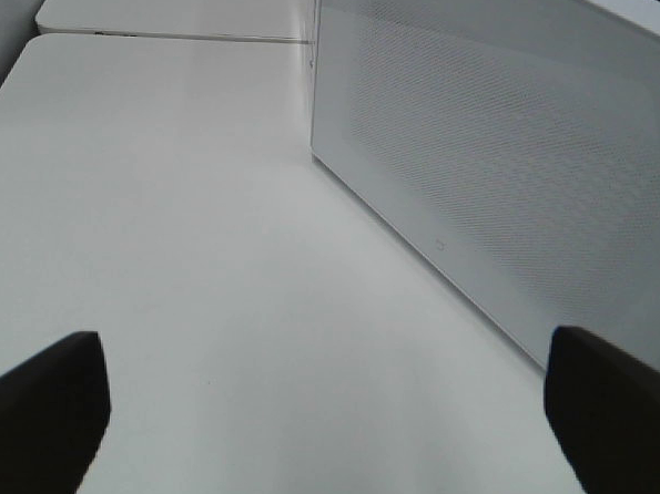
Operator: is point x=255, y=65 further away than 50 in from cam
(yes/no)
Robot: No.
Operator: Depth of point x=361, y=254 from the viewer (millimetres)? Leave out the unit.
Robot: 402
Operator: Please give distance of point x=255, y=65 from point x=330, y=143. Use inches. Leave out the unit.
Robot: 7.0
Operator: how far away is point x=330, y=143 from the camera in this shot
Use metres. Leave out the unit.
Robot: 0.424
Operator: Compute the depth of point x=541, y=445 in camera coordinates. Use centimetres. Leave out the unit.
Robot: 31.4
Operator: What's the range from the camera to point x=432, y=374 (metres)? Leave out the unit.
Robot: 0.341
